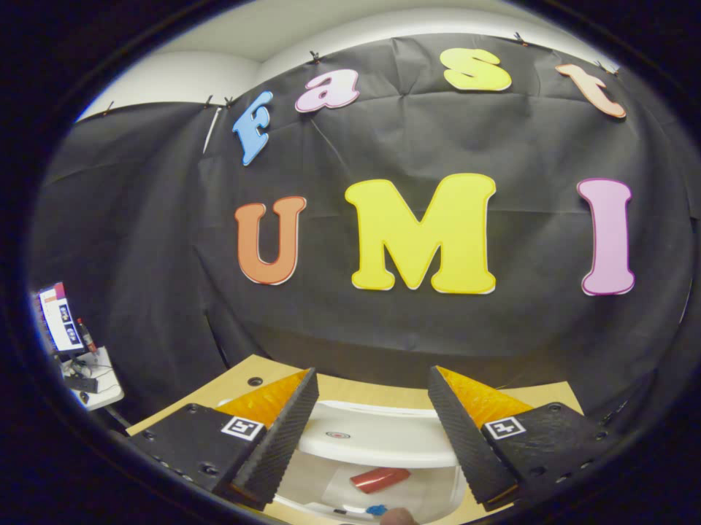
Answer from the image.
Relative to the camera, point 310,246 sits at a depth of 643 millimeters.
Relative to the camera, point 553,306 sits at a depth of 357 millimeters.
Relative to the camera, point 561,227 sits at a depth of 334 millimeters.
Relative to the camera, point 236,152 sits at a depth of 770 millimeters.
